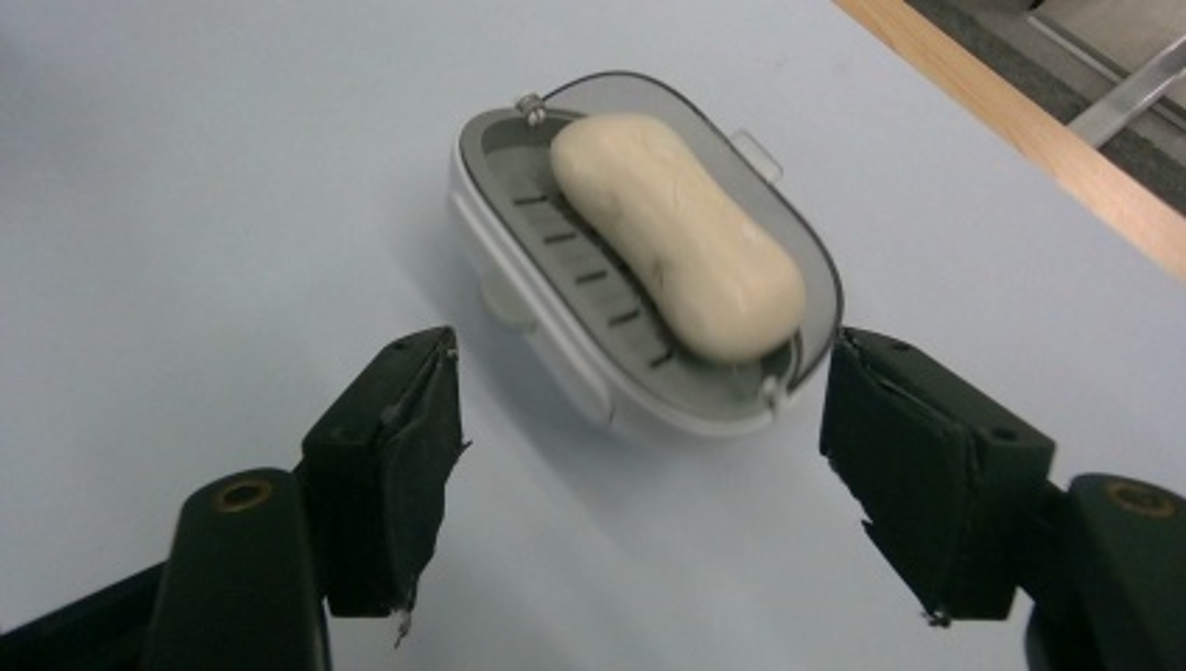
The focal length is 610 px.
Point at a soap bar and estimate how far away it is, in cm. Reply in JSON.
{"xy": [714, 269], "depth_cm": 15.6}
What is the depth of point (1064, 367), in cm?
23.0
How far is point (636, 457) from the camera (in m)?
0.204
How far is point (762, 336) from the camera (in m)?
0.155
